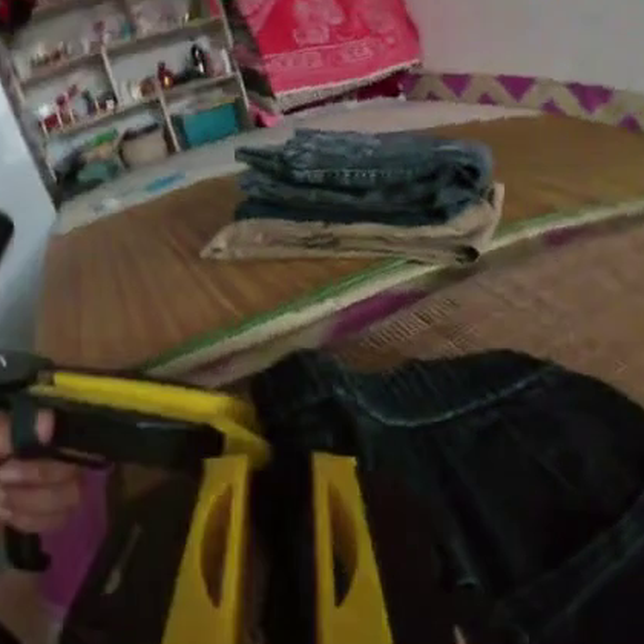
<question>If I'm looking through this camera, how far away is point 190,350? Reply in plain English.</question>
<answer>Its depth is about 0.517 m.</answer>
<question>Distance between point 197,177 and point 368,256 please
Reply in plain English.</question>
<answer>Looks like 1.058 m.</answer>
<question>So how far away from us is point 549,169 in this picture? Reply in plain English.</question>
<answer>I'd estimate 0.985 m.</answer>
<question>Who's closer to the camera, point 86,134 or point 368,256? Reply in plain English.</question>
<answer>Point 368,256, by the look of it.</answer>
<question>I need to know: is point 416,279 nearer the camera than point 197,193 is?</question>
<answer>yes</answer>
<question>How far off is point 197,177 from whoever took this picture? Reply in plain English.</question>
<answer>1.475 m.</answer>
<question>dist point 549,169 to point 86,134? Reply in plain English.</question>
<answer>Approximately 2.254 m.</answer>
